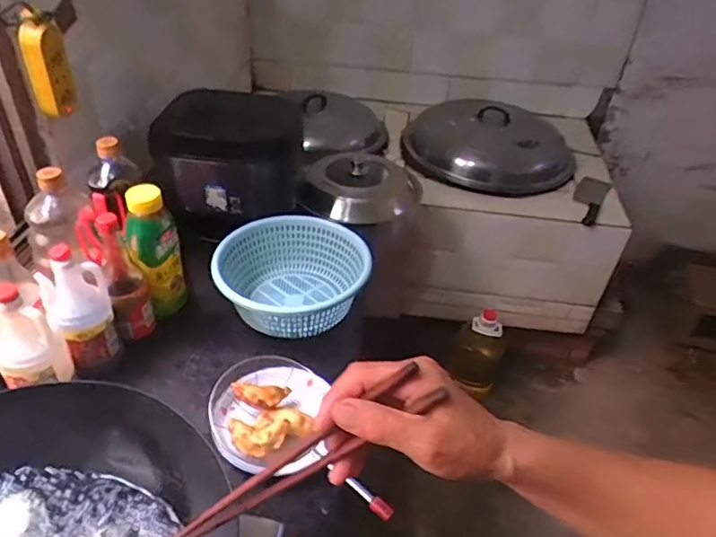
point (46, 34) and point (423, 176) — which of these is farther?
point (423, 176)

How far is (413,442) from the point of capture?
34.3 cm

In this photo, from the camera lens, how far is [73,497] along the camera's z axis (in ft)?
1.806

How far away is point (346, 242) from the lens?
1044mm

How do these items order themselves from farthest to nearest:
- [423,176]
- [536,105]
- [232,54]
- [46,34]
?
[536,105] → [423,176] → [232,54] → [46,34]

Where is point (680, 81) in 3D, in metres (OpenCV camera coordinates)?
(1.089, -0.631, 1.862)

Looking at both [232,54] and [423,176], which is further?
[423,176]

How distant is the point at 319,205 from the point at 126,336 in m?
0.562

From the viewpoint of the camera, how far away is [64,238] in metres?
0.820

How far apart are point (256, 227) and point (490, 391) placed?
96.6 centimetres

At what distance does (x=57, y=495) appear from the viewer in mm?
551

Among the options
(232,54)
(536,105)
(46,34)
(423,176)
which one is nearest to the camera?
(46,34)

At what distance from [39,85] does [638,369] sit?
1.858m

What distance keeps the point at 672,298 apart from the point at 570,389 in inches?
18.00

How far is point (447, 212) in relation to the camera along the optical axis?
151.7cm

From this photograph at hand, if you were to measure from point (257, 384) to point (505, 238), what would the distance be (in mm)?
944

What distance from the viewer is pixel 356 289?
0.922m

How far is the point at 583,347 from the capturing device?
5.995 feet

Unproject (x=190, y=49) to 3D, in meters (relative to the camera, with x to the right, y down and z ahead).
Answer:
(-0.407, -0.532, 1.343)

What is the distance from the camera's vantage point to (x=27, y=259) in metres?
0.830

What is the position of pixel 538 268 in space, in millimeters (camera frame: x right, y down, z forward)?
(521, -1, 1591)

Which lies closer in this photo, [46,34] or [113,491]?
[113,491]

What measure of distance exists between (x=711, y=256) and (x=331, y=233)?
1.960 metres
